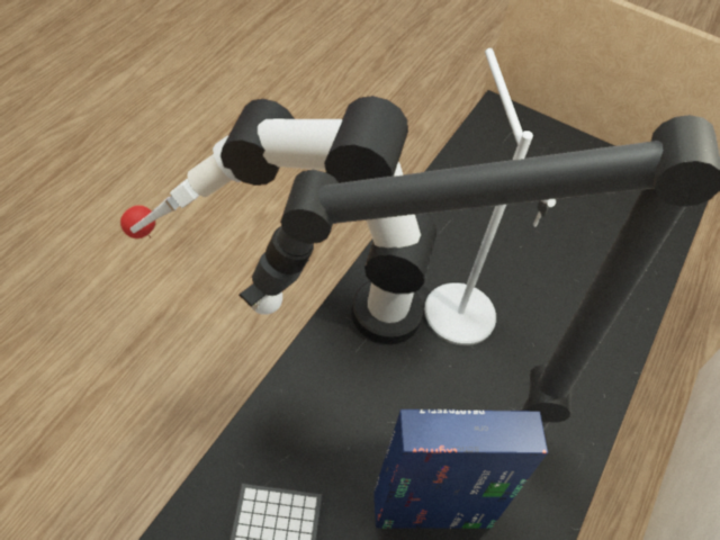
what is distance between the box located at (456,467) and the point at (90,341)
Use feet. Tell me briefly. -> Roughly 4.4 ft.
Where along the depth axis is the box located at (456,467), counting from the camera? Use feet. Answer in a sentence. -> It's 3.2 ft away.
Measure how far the point at (455,520) and the point at (183,155) are from each other. Use feet. Tell me briefly. -> About 5.5 ft.
5 ft: is the point at (183,155) farther than that from the camera? Reply YES or NO. -> YES
What is the distance between the camera and the point at (90,341)? Use feet. Answer in a sentence. -> That's 6.6 ft.
Checking: how far is the point at (654,127) from my camera right now? Use feet. Tell me briefly. -> Depth: 5.5 ft.
What depth would a depth sensor at the camera report for the point at (244,518)? Use feet. Tell me briefly. -> Around 3.7 ft.
Can you tell if the point at (455,520) is closer to the camera than the point at (117,267)? Reply YES or NO. -> YES
